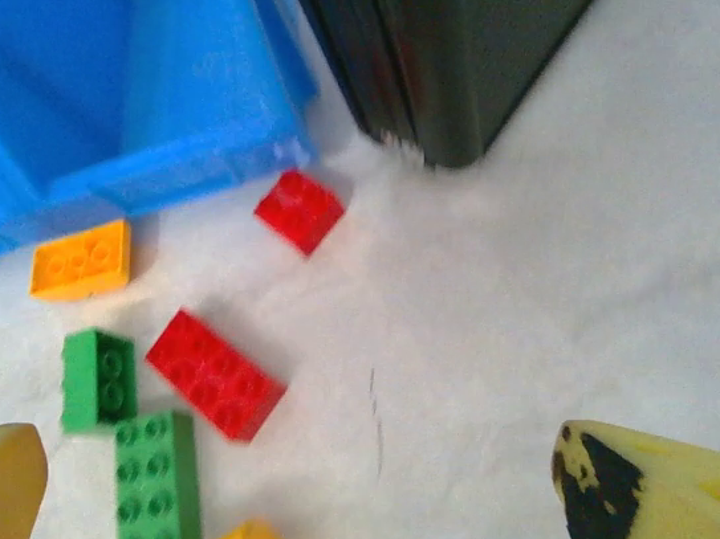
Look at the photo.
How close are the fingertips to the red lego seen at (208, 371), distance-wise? 15.0 cm
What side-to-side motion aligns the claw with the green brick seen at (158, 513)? 5.8 cm to the left
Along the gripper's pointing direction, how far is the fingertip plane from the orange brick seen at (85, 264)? 18.9 cm
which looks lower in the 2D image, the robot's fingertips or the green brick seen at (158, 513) the green brick seen at (158, 513)
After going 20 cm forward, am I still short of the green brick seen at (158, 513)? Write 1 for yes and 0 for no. 0
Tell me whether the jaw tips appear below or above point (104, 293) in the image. below
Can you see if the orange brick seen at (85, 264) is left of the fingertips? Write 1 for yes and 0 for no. 1
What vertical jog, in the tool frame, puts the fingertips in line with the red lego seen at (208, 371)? 8.0 cm down
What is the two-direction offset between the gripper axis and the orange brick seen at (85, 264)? 11.6 cm to the left and 6.1 cm down
